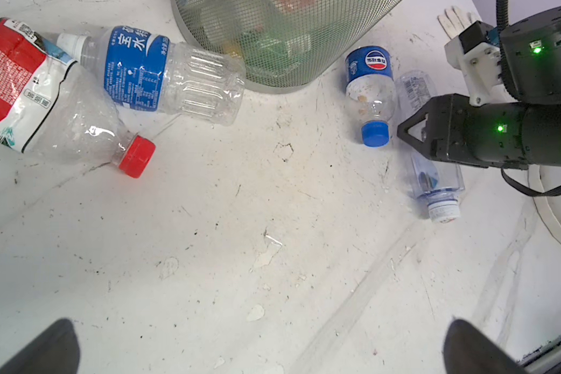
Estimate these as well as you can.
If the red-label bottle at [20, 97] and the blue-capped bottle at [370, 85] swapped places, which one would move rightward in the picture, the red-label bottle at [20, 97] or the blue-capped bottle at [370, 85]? the red-label bottle
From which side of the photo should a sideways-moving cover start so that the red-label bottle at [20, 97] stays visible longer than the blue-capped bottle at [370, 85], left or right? right
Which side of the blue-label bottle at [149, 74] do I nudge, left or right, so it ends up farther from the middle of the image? right
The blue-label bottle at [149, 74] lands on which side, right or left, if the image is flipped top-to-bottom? left
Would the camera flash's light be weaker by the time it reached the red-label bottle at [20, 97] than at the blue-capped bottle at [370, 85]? no
